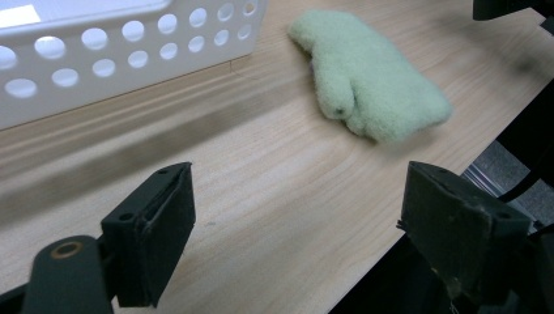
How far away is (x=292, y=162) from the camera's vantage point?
14.9 cm

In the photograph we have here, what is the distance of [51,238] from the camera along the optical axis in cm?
10.3

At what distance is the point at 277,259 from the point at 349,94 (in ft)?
0.320

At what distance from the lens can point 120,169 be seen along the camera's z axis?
0.123 meters

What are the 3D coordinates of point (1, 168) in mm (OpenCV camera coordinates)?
(-108, 4, 110)

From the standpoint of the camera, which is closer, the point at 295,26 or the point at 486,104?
the point at 295,26

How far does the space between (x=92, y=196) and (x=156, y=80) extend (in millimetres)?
66

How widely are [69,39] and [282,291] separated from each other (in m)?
0.126

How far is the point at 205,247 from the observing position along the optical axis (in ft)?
0.381

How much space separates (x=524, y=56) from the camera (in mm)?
291

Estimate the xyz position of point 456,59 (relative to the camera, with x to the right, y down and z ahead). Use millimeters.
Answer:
(162, -88, 253)

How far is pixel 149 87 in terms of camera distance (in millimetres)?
149

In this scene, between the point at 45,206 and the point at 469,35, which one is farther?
the point at 469,35

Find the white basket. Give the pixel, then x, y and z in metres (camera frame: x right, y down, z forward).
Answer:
(80, 92), at (-0.088, -0.029, 0.126)

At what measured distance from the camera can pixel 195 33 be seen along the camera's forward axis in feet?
0.450

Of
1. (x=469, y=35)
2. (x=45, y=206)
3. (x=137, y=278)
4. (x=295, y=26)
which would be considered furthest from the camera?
(x=469, y=35)

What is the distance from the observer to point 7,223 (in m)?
0.102

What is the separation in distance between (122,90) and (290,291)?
0.122 meters
